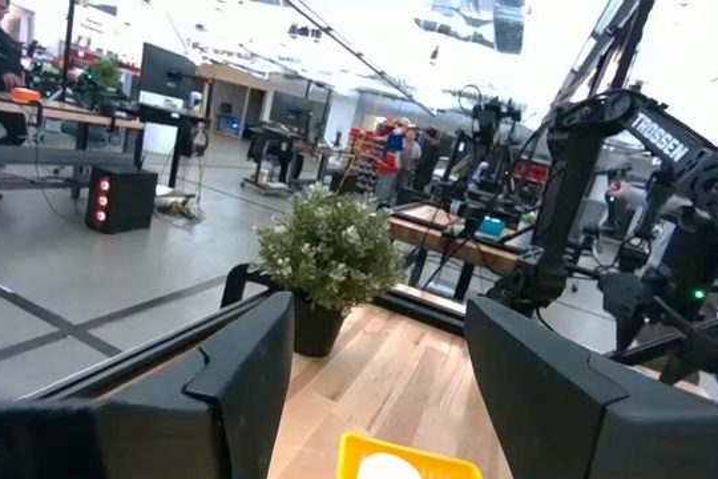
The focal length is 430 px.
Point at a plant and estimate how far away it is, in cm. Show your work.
Location: (327, 252)
Edge pixels: (293, 207), (375, 296)
Span in the image = √((375 - 293)² + (296 - 207)²) = 121 px
Real span ≈ 14.8 cm
Depth = focal length × real span / span in the image = 430 × 14.8 / 121 = 52.6 cm
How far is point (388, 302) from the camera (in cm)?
80.2
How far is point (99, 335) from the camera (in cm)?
192.3
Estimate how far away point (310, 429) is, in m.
0.430
